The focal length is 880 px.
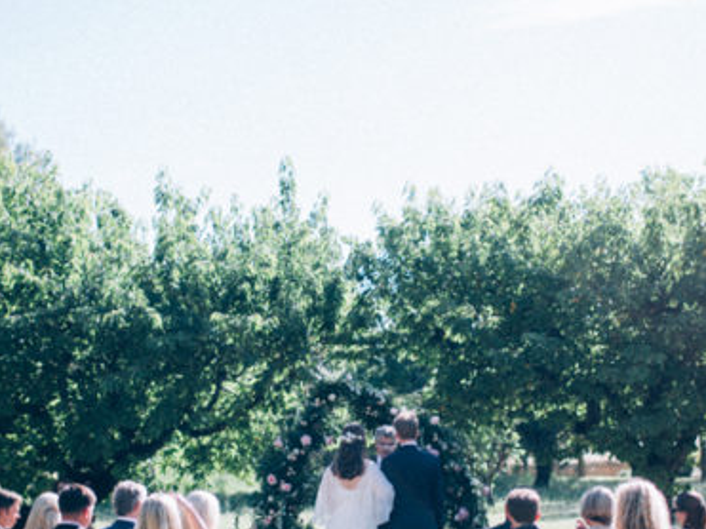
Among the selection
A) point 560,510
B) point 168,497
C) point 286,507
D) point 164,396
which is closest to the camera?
point 168,497

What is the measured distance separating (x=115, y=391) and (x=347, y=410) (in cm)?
363

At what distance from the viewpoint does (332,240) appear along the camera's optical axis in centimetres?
1554

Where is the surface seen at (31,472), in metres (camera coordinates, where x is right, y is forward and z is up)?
(-5.17, 14.02, -3.37)

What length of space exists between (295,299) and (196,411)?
8.09ft

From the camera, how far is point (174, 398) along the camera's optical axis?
1346 centimetres

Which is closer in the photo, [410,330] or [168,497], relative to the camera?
[168,497]

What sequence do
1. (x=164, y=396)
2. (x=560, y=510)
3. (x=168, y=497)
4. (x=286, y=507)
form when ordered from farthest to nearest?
(x=560, y=510), (x=164, y=396), (x=286, y=507), (x=168, y=497)

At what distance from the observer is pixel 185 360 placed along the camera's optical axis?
1361 centimetres

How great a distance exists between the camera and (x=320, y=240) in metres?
15.4

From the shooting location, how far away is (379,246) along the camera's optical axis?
15814 mm

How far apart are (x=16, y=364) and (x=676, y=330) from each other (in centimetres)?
1004

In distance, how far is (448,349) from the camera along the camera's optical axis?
1479cm

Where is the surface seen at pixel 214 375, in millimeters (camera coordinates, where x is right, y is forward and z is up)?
(-2219, 14021, -1799)

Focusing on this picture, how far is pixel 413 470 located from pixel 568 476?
4303cm

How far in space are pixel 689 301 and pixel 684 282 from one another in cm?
31

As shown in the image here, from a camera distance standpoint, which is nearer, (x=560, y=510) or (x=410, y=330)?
(x=410, y=330)

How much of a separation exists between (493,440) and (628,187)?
5607mm

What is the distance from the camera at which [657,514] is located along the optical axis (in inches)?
273

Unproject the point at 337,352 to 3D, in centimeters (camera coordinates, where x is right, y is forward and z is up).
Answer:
(-25, 1471, -150)

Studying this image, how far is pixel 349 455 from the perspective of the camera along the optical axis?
9.48 meters

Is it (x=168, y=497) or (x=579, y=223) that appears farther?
(x=579, y=223)

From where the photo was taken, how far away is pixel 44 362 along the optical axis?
1382 centimetres
